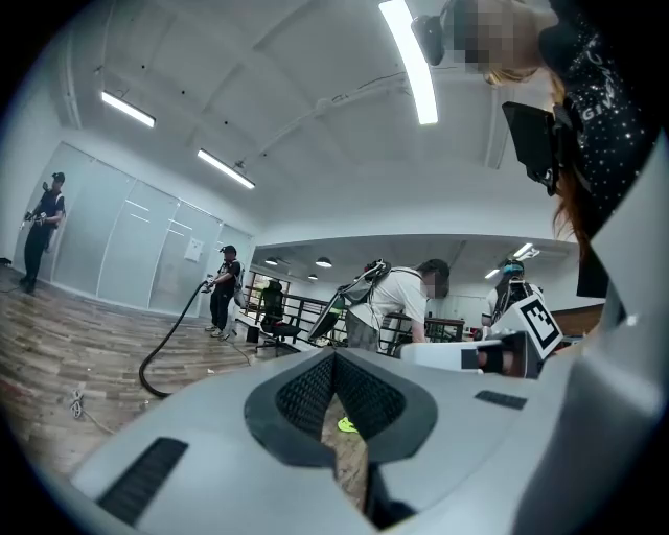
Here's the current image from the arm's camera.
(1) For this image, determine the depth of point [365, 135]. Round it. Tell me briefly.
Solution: Maybe 2.4 meters.
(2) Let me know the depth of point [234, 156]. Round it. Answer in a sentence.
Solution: The depth is 2.9 meters.
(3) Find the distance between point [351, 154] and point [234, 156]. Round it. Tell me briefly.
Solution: Looks like 2.7 meters.
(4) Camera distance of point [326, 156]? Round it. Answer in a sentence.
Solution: That's 3.0 meters.
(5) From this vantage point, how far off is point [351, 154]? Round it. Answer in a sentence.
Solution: I'd say 2.8 meters.
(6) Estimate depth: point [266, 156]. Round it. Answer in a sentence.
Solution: Its depth is about 3.1 meters.
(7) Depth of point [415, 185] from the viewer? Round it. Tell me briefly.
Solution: 2.4 meters or so.
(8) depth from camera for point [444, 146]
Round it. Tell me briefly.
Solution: 2.0 meters from the camera.
